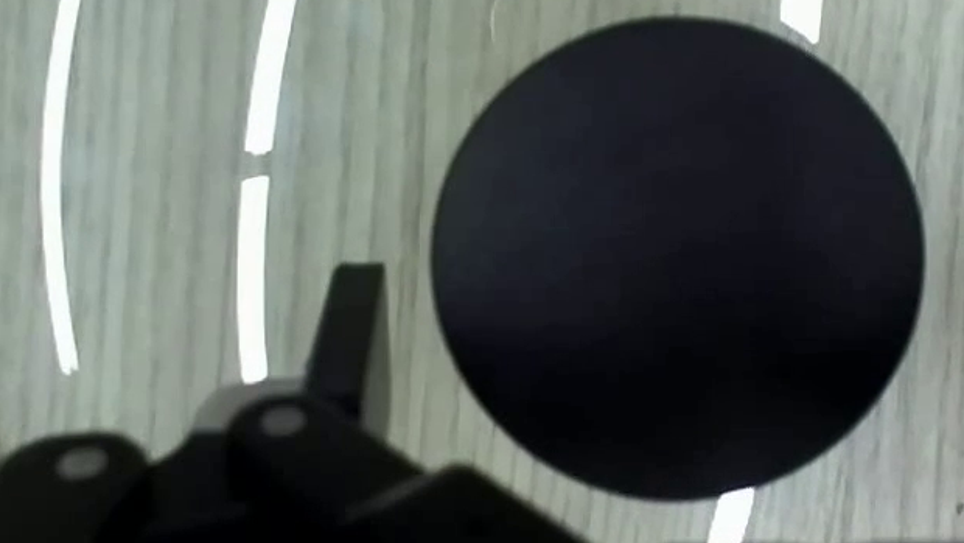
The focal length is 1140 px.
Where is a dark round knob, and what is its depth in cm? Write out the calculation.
Pixel: (680, 245)
Edge pixels: (570, 44), (785, 473)
Size in the image = √((785 - 570)² + (473 - 44)²) = 480 px
Real size ≈ 5.9 cm
Distance = focal length · real size / size in the image = 1140 · 5.9 / 480 = 14.0 cm
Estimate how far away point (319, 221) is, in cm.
19.9
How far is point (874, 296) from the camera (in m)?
0.137
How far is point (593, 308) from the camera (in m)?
0.139
